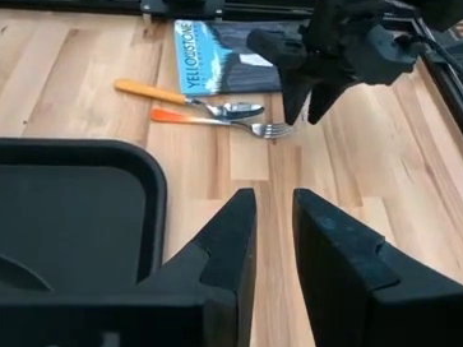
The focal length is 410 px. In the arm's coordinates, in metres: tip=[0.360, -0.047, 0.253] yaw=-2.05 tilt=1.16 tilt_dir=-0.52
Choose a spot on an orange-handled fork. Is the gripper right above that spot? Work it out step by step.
Orange-handled fork: pixel (216, 120)
Spot straight below the gripper: below the image
Offset right in the image ≈ -0.013 m
Offset up in the image ≈ 0.305 m
Image right, in the arm's axes = (cos(yaw), sin(yaw)) = (cos(-2.05), sin(-2.05)) = (-0.461, -0.887)
Image up, in the arm's axes = (-sin(yaw), cos(yaw)) = (0.887, -0.461)
Move = offset right * image right + offset up * image up = -0.013 * (-0.461, -0.887) + 0.305 * (0.887, -0.461) = (0.277, -0.129) m
New position = tip + move = (0.360, -0.047) + (0.277, -0.129) = (0.637, -0.176) m
Distance to move = sqrt(0.277^2 + (-0.129)^2) = 0.306 m
Lined up (within 0.02 m)? 0.306 >= 0.02, so no
